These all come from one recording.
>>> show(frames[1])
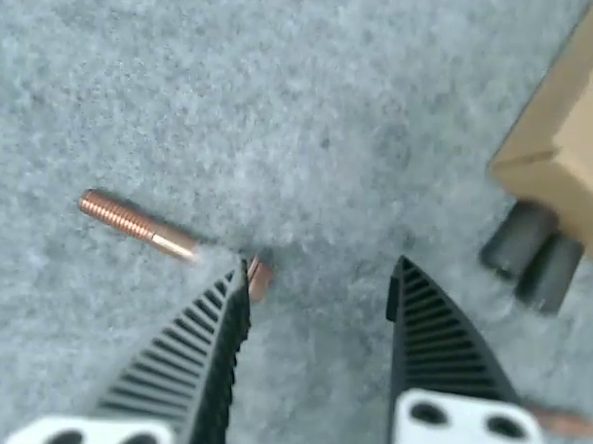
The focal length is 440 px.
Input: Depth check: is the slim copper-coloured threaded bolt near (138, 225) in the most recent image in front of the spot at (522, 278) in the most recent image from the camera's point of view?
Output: Yes
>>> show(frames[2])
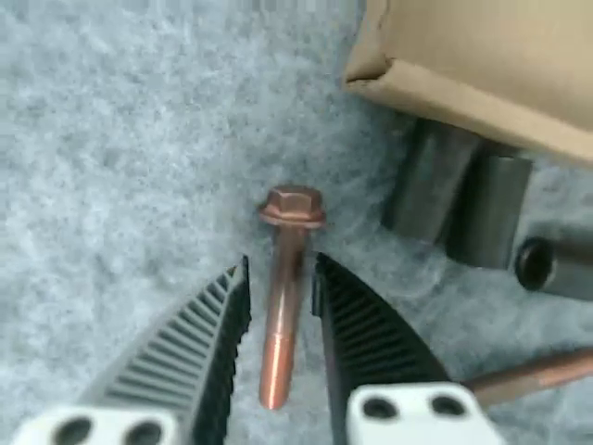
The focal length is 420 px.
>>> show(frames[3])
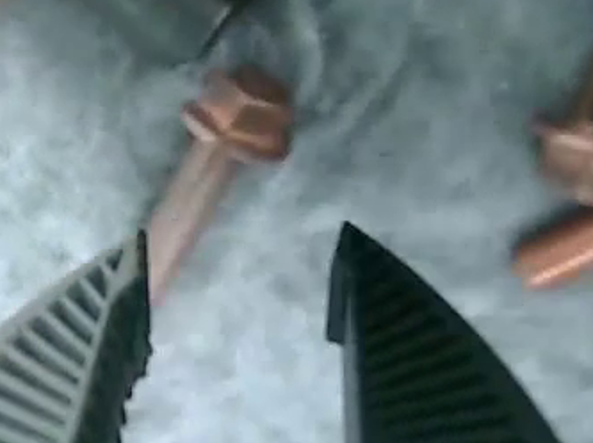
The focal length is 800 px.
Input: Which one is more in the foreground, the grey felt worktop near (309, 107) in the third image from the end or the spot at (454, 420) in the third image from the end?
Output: the spot at (454, 420) in the third image from the end
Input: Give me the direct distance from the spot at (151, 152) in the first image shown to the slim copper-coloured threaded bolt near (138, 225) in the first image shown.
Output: Roughly 0.028 m in a straight line.
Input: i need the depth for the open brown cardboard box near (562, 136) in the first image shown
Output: Estimated at 0.157 m.
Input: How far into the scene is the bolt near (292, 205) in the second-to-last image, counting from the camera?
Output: It's 0.129 m away.
